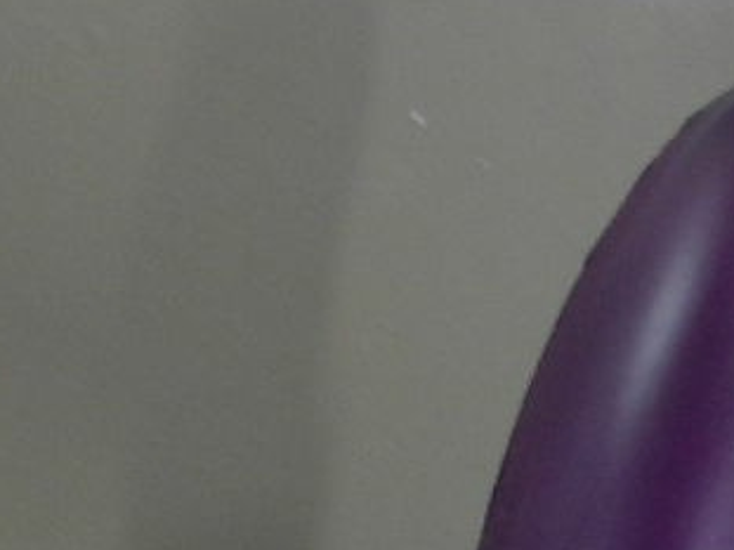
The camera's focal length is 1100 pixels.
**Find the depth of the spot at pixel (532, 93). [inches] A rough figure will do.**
12

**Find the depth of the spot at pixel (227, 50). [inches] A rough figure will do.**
12

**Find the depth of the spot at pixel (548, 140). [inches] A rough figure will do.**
12

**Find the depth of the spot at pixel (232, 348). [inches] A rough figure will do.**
11

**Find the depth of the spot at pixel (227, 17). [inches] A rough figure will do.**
12

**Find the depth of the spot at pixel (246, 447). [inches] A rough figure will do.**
11

